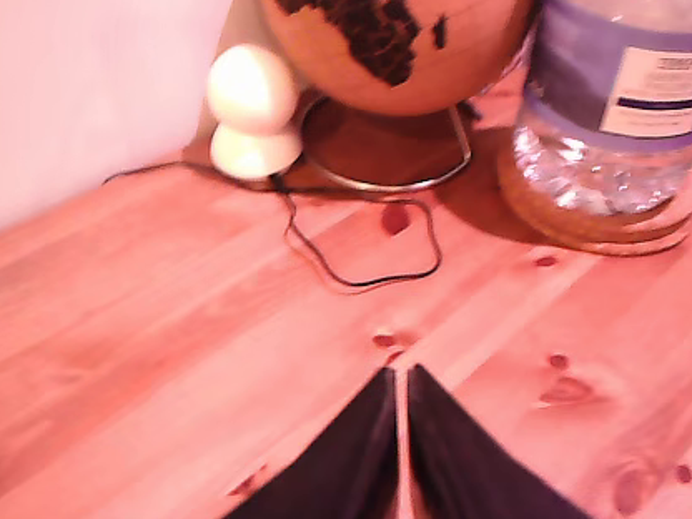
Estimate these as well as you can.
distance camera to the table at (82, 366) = 55 cm
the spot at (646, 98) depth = 53 cm
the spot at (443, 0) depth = 55 cm
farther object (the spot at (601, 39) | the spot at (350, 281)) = the spot at (350, 281)
